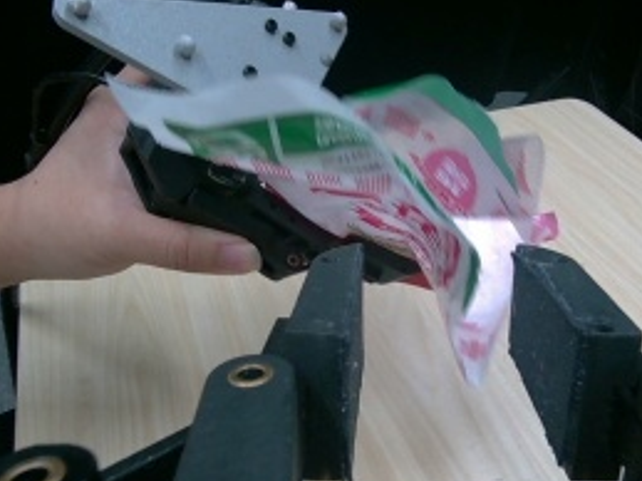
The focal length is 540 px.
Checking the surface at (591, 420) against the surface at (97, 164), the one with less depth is the surface at (591, 420).
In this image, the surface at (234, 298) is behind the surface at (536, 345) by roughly 31 centimeters.
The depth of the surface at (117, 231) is 23 centimeters.
